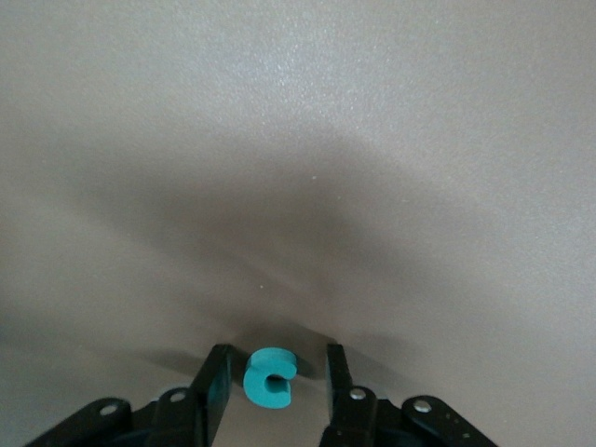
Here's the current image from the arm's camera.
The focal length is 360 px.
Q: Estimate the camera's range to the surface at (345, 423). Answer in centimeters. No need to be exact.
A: Its depth is about 10 centimeters.
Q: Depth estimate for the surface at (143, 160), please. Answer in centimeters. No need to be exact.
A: Depth: 13 centimeters.
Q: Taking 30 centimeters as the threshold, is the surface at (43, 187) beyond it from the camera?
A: no
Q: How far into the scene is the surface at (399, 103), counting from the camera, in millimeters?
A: About 131 millimeters from the camera.
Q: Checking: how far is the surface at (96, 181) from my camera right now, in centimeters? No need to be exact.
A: Looks like 13 centimeters.
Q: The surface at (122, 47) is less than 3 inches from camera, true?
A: no
